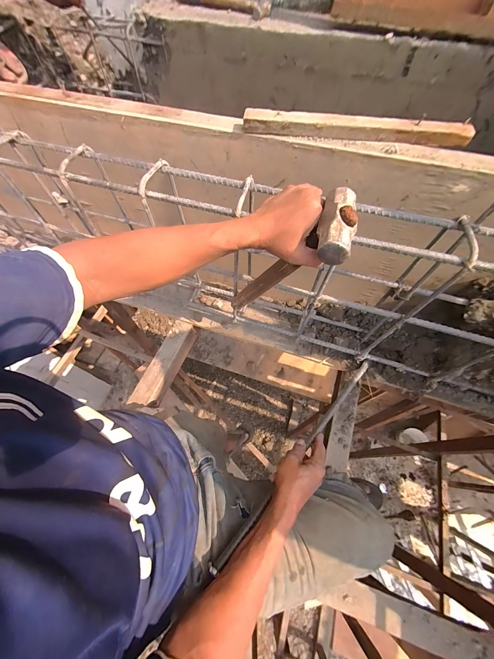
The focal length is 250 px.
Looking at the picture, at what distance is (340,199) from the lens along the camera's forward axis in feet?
1.004

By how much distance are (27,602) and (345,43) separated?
43.64 inches

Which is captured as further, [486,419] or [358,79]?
[358,79]

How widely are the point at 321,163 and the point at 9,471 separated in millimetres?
530

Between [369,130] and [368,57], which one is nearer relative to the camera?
[369,130]

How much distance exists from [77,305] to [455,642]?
790 mm

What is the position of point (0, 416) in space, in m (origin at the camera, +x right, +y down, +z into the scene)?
(-0.194, 0.069, 0.197)

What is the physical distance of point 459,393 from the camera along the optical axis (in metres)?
0.592

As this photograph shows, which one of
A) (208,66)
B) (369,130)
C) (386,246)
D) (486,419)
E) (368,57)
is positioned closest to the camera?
(386,246)

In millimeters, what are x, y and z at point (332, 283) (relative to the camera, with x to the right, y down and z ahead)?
(212, -114, 619)

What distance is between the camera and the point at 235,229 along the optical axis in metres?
0.341

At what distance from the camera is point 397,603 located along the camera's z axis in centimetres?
44.8

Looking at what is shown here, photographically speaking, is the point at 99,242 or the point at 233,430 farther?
the point at 233,430

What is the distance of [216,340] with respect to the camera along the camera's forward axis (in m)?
1.862

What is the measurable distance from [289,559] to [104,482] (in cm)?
31.9

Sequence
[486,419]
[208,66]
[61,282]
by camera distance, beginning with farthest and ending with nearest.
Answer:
[208,66], [486,419], [61,282]

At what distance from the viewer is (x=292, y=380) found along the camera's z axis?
171.2cm

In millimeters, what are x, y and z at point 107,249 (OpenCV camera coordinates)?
(-170, -98, 306)

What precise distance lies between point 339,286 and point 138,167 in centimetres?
49.7

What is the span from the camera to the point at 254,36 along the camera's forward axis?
0.696m

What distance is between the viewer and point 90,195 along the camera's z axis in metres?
0.646

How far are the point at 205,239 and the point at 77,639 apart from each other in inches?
14.24

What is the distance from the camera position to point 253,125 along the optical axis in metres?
0.400
